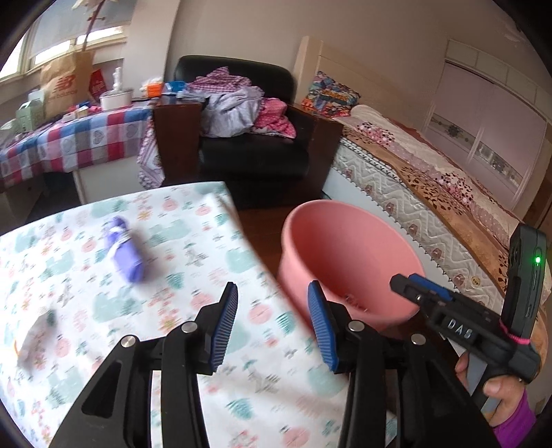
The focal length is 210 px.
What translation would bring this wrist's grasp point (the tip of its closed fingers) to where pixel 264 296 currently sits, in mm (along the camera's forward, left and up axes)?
(89, 11, -32)

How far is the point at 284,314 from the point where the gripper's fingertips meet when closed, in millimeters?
90

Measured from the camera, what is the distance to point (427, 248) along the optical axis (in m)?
0.721

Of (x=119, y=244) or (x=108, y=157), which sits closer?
(x=119, y=244)

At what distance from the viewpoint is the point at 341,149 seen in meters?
1.061

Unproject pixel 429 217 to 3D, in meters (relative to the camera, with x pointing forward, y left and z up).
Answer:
(0.700, -0.631, 0.065)

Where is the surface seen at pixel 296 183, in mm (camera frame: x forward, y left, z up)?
(1104, -115, 269)

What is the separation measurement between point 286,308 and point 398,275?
0.120m

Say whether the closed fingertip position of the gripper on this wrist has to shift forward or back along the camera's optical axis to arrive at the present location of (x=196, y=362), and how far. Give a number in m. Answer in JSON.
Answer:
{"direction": "back", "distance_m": 0.068}

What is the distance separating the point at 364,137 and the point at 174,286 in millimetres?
1249

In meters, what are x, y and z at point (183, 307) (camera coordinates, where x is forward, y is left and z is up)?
(0.195, 0.093, -0.075)

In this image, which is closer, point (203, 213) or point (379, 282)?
point (203, 213)

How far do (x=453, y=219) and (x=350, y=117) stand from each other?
3.153 ft

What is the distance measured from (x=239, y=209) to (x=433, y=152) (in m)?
1.181

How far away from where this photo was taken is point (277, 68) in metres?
1.143

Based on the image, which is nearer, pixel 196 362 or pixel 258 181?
pixel 196 362

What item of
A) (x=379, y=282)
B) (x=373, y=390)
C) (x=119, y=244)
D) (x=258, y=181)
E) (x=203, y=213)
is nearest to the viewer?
(x=373, y=390)

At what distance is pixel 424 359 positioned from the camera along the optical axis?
0.053 metres

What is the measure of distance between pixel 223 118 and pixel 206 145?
15.3 cm

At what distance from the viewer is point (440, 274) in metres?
0.671

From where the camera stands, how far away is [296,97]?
130.6 cm

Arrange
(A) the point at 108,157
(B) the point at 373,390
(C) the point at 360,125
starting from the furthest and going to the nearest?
(C) the point at 360,125 → (A) the point at 108,157 → (B) the point at 373,390

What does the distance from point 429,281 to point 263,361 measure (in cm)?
19.0

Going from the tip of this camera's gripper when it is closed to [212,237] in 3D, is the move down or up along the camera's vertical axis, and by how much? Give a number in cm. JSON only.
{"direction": "up", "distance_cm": 2.9}

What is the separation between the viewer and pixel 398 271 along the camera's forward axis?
310mm

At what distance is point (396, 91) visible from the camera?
1.597 meters

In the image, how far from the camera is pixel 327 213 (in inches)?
13.41
